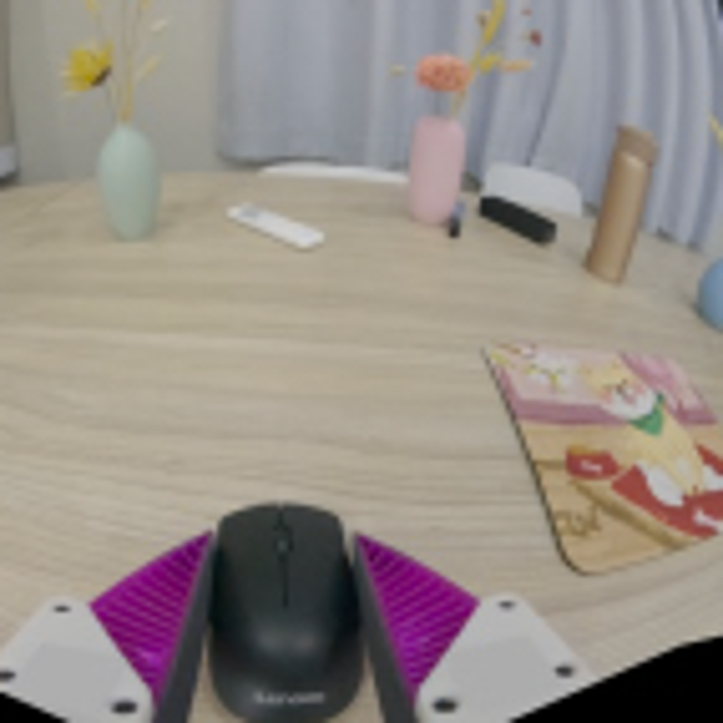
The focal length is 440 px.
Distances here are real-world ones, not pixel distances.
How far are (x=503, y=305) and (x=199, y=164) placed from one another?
3.192 feet

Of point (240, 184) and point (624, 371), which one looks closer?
point (624, 371)

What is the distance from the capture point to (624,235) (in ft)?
1.603

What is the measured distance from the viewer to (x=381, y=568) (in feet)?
0.427

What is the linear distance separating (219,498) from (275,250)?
1.010 ft

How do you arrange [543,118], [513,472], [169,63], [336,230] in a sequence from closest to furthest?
[513,472], [336,230], [169,63], [543,118]

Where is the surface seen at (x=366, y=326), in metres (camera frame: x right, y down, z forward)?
(0.005, -0.028, 0.354)

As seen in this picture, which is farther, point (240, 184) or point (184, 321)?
point (240, 184)

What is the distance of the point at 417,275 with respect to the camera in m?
0.442

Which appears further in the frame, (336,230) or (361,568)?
(336,230)

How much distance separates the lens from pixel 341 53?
2.938 ft

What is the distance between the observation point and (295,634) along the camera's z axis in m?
0.109

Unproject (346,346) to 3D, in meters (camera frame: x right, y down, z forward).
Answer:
(-0.011, -0.011, 0.328)

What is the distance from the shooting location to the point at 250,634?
10.8 centimetres

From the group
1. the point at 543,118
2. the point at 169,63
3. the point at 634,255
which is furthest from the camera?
the point at 543,118

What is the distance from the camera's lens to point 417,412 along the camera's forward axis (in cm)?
28.3

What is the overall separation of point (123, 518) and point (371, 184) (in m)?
0.662

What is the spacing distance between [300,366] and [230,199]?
15.42 inches

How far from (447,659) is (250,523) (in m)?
0.096

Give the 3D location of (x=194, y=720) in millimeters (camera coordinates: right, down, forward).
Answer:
(-57, 140, 118)

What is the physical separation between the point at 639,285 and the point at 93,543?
2.290ft

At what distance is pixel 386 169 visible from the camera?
39.89 inches

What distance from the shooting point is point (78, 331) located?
11.82 inches
